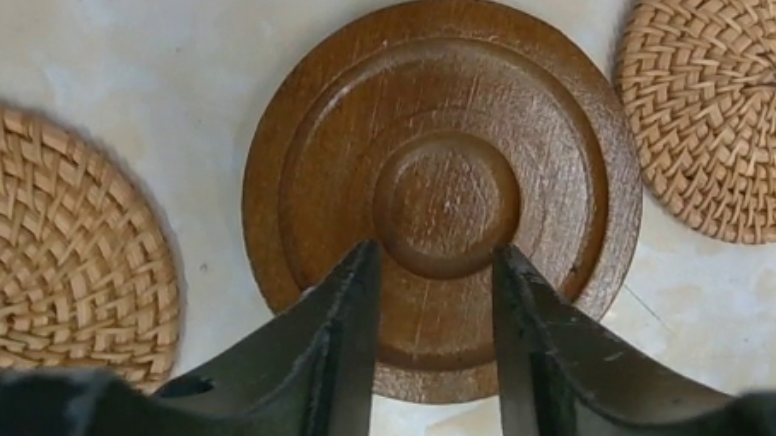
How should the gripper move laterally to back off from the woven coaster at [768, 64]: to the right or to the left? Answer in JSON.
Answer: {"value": "left"}
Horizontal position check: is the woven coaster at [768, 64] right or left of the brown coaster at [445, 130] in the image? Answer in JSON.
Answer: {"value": "right"}
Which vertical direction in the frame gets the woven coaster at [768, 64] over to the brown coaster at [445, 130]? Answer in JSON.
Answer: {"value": "down"}
